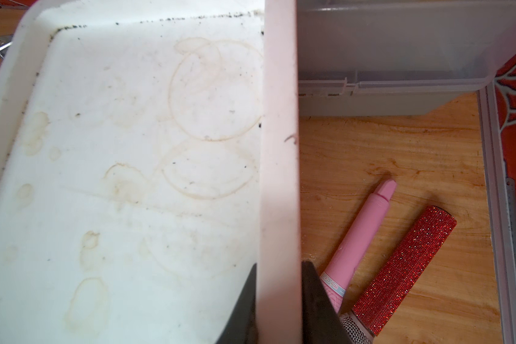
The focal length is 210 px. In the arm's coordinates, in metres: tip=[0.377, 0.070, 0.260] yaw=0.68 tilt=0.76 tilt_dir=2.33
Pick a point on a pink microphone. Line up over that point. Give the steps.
Pink microphone: pixel (336, 277)
Spot straight below the gripper: (285, 273)
Error right in the picture ≈ 0.053 m
Error up in the picture ≈ -0.046 m
Picture right, in the arm's axes = (cos(yaw), sin(yaw)) = (cos(0.68), sin(0.68)) = (0.778, 0.629)
Picture up, in the arm's axes = (-sin(yaw), cos(yaw)) = (-0.629, 0.778)
Move = error right · picture right + error up · picture up = 0.053 · (0.778, 0.629) + (-0.046) · (-0.629, 0.778) = (0.070, -0.002) m
Target = tip + move = (0.377, 0.070) + (0.070, -0.002) = (0.447, 0.068) m
Distance to move = √(0.070² + (-0.002)²) = 0.070 m
Lined up before the move (within 0.02 m)? 0.070 ≥ 0.02, so no
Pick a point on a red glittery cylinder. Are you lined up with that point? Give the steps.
Red glittery cylinder: pixel (384, 293)
Spot straight below the gripper: (285, 273)
Error right in the picture ≈ 0.116 m
Error up in the picture ≈ -0.064 m
Picture right, in the arm's axes = (cos(yaw), sin(yaw)) = (cos(0.68), sin(0.68)) = (0.778, 0.629)
Picture up, in the arm's axes = (-sin(yaw), cos(yaw)) = (-0.629, 0.778)
Move = error right · picture right + error up · picture up = 0.116 · (0.778, 0.629) + (-0.064) · (-0.629, 0.778) = (0.131, 0.023) m
Target = tip + move = (0.377, 0.070) + (0.131, 0.023) = (0.508, 0.093) m
Distance to move = √(0.131² + 0.023²) = 0.133 m
Lined up (within 0.02 m)? 0.133 ≥ 0.02, so no
